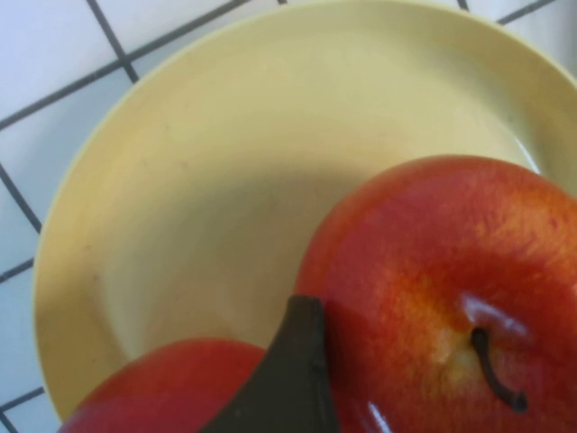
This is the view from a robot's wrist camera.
The distance from the camera to point <248, 193> is 7.4 inches.
Point <120, 181> has a depth from the camera of 7.2 inches.
From the lens, point <193, 130> is about 7.1 inches away.
In camera coordinates, point <526, 160> has a depth of 7.4 inches.
Measured from the camera, point <458, 418> is 3.8 inches away.
